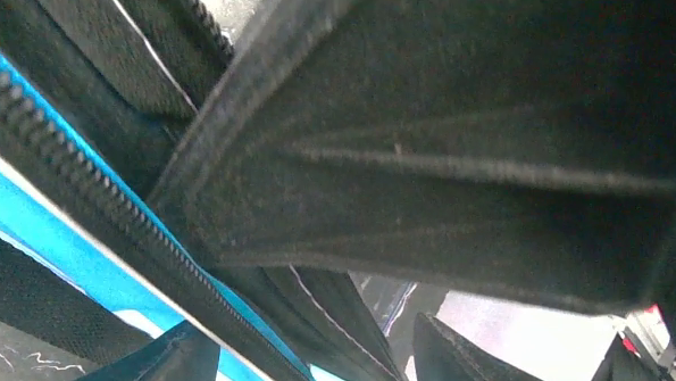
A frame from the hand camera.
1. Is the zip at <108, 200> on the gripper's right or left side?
Left
